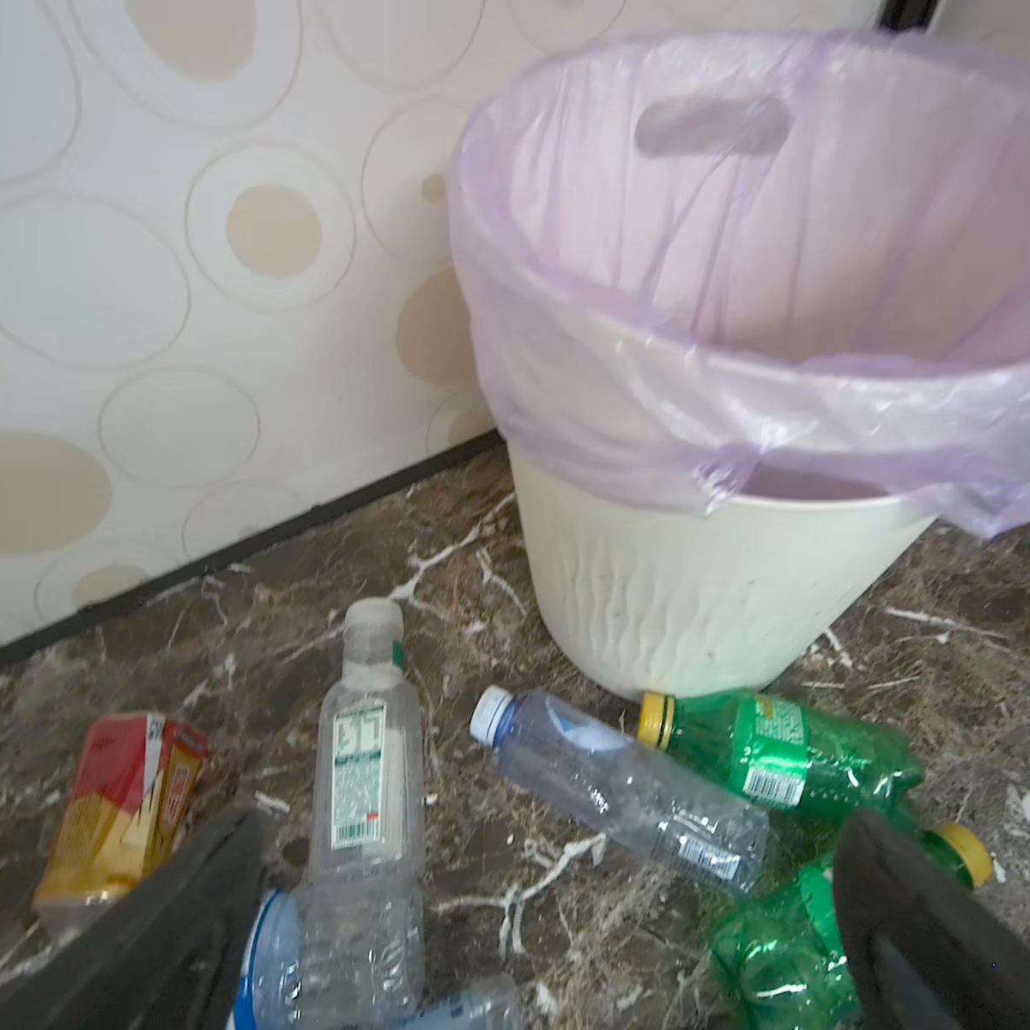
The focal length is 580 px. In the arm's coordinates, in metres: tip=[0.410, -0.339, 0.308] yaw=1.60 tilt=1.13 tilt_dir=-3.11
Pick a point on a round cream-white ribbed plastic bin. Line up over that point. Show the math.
Round cream-white ribbed plastic bin: at (683, 606)
Spot straight below the gripper: (545, 956)
Offset right in the picture ≈ 0.068 m
Offset up in the picture ≈ 0.121 m
Picture right, in the arm's axes = (cos(yaw), sin(yaw)) = (cos(1.60), sin(1.60)) = (-0.029, 1.000)
Picture up, in the arm's axes = (-sin(yaw), cos(yaw)) = (-1.000, -0.029)
Move = offset right * picture right + offset up * picture up = 0.068 * (-0.029, 1.000) + 0.121 * (-1.000, -0.029) = (-0.123, 0.064) m
New position = tip + move = (0.410, -0.339) + (-0.123, 0.064) = (0.287, -0.275) m
Distance to move = sqrt((-0.123)^2 + 0.064^2) = 0.139 m
Lined up before the move (within 0.02 m)? 0.139 >= 0.02, so no
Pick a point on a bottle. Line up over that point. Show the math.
Bottle: at (596, 774)
Spot straight below the gripper: (545, 956)
Offset right in the picture ≈ 0.030 m
Offset up in the picture ≈ 0.078 m
Picture right, in the arm's axes = (cos(yaw), sin(yaw)) = (cos(1.60), sin(1.60)) = (-0.029, 1.000)
Picture up, in the arm's axes = (-sin(yaw), cos(yaw)) = (-1.000, -0.029)
Move = offset right * picture right + offset up * picture up = 0.030 * (-0.029, 1.000) + 0.078 * (-1.000, -0.029) = (-0.079, 0.028) m
New position = tip + move = (0.410, -0.339) + (-0.079, 0.028) = (0.331, -0.311) m
Distance to move = sqrt((-0.079)^2 + 0.028^2) = 0.084 m
Lined up before the move (within 0.02 m)? 0.084 >= 0.02, so no
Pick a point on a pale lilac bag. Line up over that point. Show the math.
Pale lilac bag: at (838, 255)
Spot straight below the gripper: (545, 956)
Offset right in the picture ≈ 0.183 m
Offset up in the picture ≈ 0.317 m
Picture right, in the arm's axes = (cos(yaw), sin(yaw)) = (cos(1.60), sin(1.60)) = (-0.029, 1.000)
Picture up, in the arm's axes = (-sin(yaw), cos(yaw)) = (-1.000, -0.029)
Move = offset right * picture right + offset up * picture up = 0.183 * (-0.029, 1.000) + 0.317 * (-1.000, -0.029) = (-0.322, 0.174) m
New position = tip + move = (0.410, -0.339) + (-0.322, 0.174) = (0.088, -0.165) m
Distance to move = sqrt((-0.322)^2 + 0.174^2) = 0.366 m
Lined up before the move (within 0.02 m)? 0.366 >= 0.02, so no
